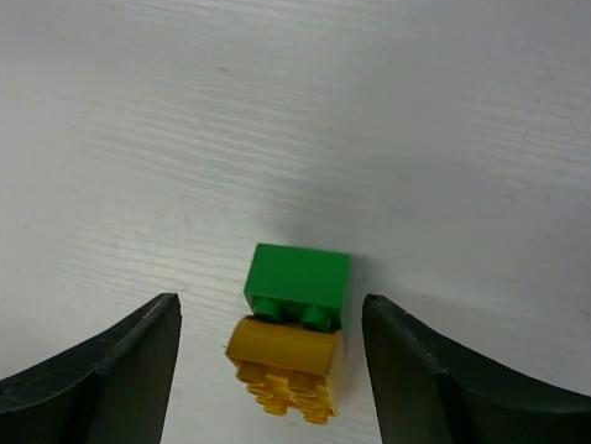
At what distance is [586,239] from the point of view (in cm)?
16.0

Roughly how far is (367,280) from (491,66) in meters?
0.081

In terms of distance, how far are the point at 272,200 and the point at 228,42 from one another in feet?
0.190

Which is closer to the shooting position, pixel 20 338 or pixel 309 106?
pixel 309 106

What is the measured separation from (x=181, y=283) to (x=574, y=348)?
14.6 cm

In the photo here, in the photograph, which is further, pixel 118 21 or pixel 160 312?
pixel 118 21

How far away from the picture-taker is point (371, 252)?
0.177 metres

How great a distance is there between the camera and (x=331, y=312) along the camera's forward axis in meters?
0.148

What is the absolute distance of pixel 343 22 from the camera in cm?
16.1

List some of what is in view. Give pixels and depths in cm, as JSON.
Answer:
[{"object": "yellow brick", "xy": [294, 328], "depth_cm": 14.8}]

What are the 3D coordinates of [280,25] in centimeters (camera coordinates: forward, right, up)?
(16.6, -0.5, 6.6)

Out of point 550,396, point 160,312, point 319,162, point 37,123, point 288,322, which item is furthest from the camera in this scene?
point 37,123

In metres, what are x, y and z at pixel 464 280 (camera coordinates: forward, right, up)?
(0.172, 0.058, -0.020)

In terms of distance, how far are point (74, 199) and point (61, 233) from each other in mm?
18

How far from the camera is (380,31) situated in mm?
159

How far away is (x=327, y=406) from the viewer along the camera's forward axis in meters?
0.164

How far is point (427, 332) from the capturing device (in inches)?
4.28

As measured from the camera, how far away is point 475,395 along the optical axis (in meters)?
0.072
